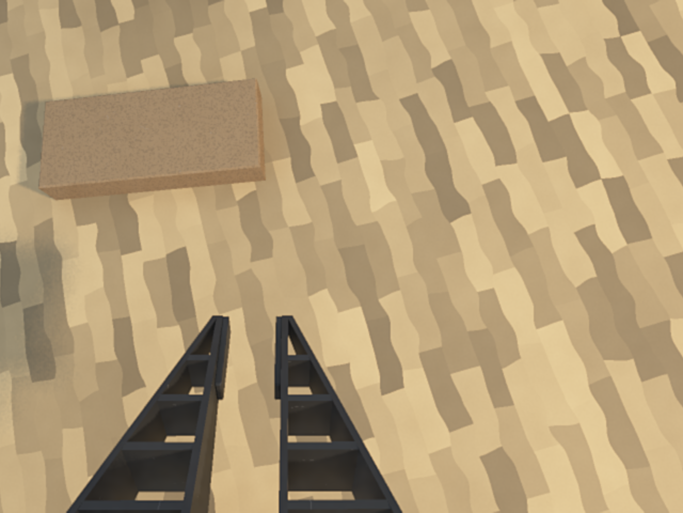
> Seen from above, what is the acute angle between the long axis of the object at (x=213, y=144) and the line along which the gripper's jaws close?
about 3 degrees
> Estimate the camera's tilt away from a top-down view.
about 15 degrees
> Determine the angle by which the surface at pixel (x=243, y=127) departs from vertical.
about 90 degrees
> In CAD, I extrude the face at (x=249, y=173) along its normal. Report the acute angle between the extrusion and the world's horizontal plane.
about 0 degrees
